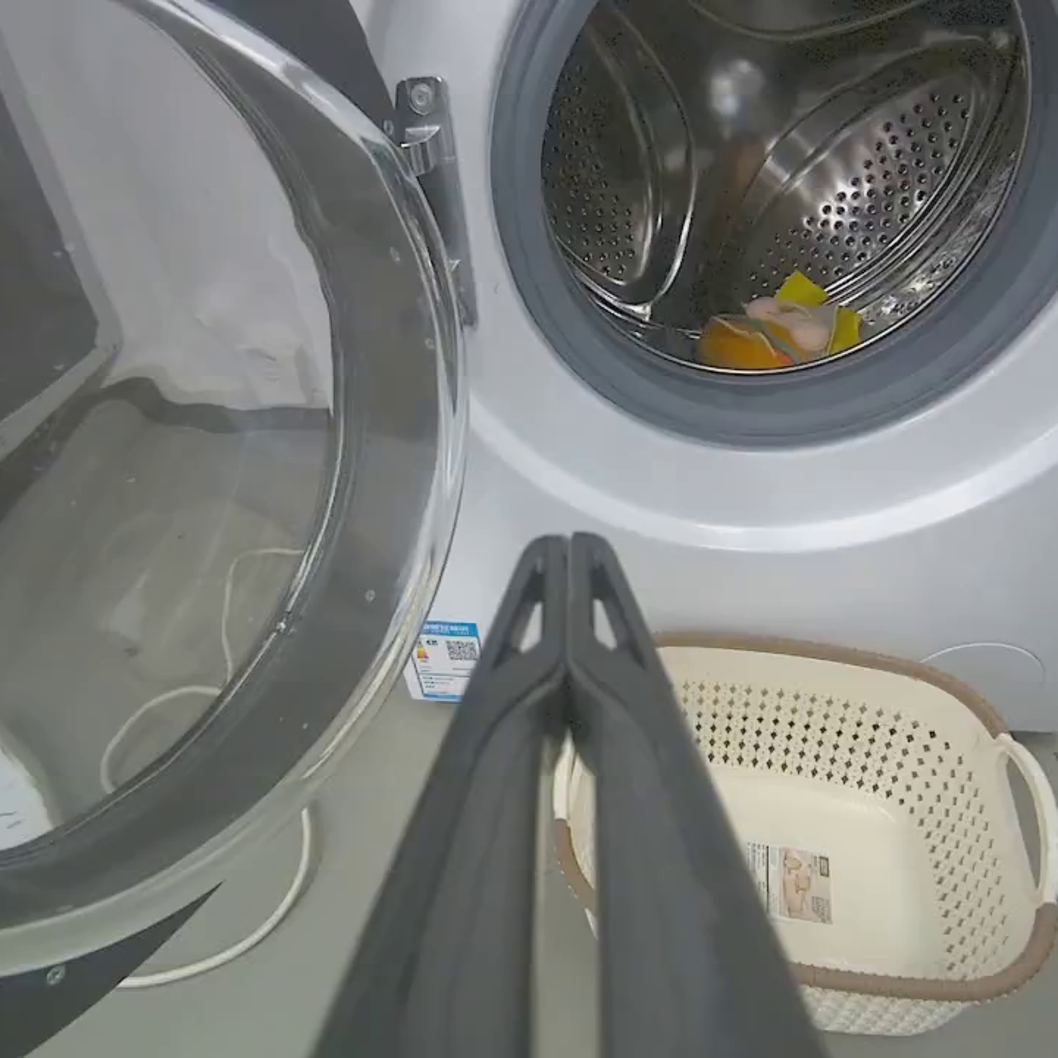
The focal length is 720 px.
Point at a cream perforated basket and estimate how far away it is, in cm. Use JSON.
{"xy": [858, 751], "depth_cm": 60.7}
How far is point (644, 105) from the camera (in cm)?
71.9
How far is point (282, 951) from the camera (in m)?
0.559
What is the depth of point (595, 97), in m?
0.714
